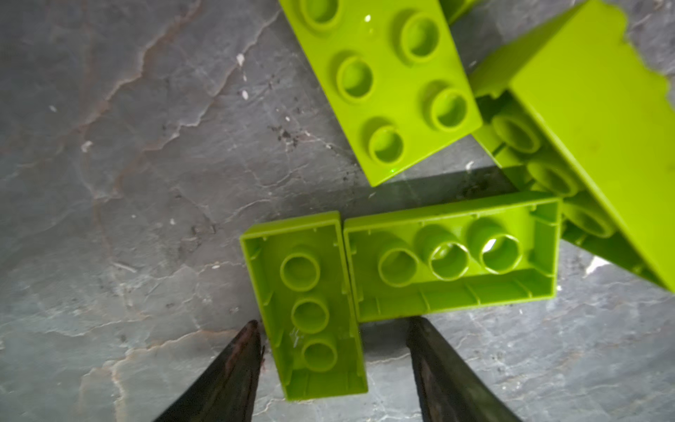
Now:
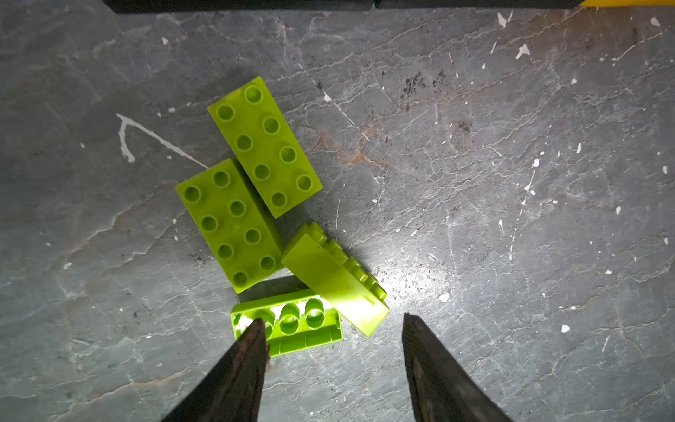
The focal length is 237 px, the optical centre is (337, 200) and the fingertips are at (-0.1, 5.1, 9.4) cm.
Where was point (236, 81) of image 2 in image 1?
out of view
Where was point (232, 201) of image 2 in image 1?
out of view
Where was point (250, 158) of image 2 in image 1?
out of view
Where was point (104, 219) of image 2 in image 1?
[127, 59]
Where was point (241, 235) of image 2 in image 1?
[395, 37]
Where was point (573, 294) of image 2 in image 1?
out of view
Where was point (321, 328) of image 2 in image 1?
[508, 274]
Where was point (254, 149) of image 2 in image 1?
out of view
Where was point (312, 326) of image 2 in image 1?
[491, 268]
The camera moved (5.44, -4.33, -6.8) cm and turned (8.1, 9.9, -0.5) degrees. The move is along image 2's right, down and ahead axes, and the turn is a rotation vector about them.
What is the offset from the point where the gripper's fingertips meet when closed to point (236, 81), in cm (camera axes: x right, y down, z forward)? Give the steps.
Same point in image 1: out of view, so can't triangulate
Depth by eye ≈ 13.8 cm
Right of the camera ≈ -5.9 cm
Down from the camera ≈ -6.5 cm
Offset = (right, down, depth) − fingertips = (-5.9, -6.5, 13.8) − (-0.1, 5.1, 9.4) = (-5.8, -11.6, 4.4) cm
Would the fingertips close on that exact spot? no
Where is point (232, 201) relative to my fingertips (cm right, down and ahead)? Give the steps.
Same point in image 1: out of view, so can't triangulate
Depth by eye ≈ 12.3 cm
Right of the camera = (x − centre x) × depth ÷ focal length = (232 − 337) × 12.3 ÷ 237 = -5.4 cm
Down from the camera = (y − centre y) × depth ÷ focal length = (201 − 200) × 12.3 ÷ 237 = 0.1 cm
Offset = (right, down, depth) − fingertips = (-5.4, 0.1, 12.3) − (-0.1, 5.1, 9.4) = (-5.3, -5.0, 2.9) cm
Would the fingertips close on that exact spot? no
